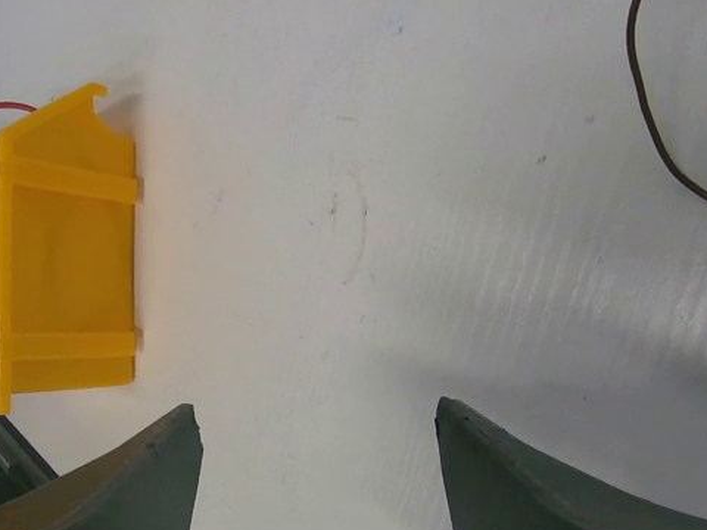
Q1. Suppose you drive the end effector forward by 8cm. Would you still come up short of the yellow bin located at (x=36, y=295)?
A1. Yep.

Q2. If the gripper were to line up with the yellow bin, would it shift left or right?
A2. My answer: left.

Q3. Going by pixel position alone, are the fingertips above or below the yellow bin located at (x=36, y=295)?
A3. In the 2D image, the fingertips are below the yellow bin located at (x=36, y=295).

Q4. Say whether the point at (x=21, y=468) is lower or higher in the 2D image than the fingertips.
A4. The point at (x=21, y=468) is lower in the 2D image.

